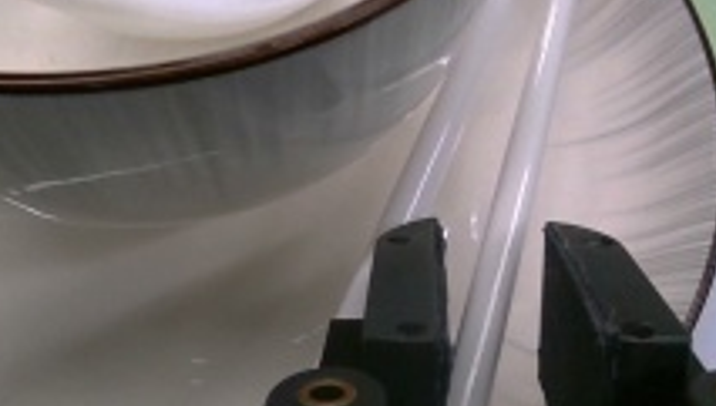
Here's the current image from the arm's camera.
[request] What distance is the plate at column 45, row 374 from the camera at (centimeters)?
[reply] 13cm.
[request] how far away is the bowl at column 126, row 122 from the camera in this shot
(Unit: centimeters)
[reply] 8cm.
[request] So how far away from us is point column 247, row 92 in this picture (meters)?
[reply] 0.08m.
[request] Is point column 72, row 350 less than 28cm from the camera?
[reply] Yes.
